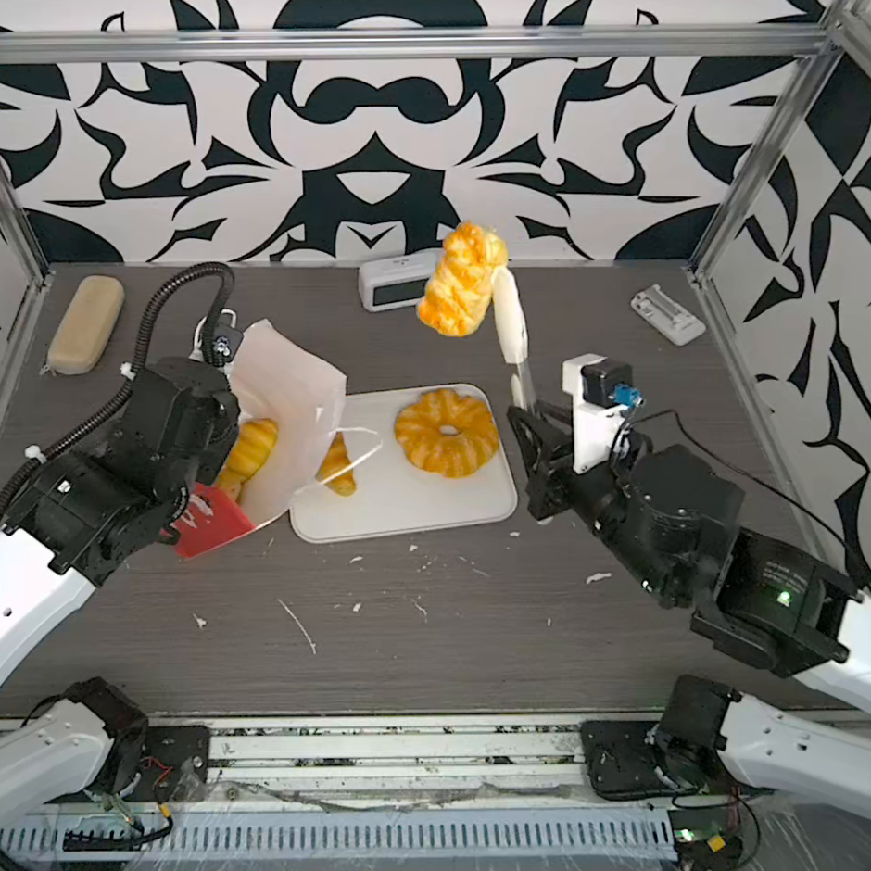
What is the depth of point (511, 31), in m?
0.962
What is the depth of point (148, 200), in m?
1.158
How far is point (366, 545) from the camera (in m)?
0.903
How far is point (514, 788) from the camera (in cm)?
73.7
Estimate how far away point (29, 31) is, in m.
0.950
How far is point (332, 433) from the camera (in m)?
0.759
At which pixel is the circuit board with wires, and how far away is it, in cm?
(703, 838), 71.6 cm
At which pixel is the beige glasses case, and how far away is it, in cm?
(92, 309), 111.8 cm
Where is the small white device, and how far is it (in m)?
(654, 305), 1.162 m
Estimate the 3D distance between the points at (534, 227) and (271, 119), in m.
0.490
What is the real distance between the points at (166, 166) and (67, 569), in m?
0.794
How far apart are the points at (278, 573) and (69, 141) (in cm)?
70.9
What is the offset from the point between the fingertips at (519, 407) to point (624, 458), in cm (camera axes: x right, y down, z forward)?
7.4, 3.7, -6.5
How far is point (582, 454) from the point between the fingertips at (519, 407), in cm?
11.1
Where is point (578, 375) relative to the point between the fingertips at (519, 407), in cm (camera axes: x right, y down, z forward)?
1.8, -3.6, -11.4
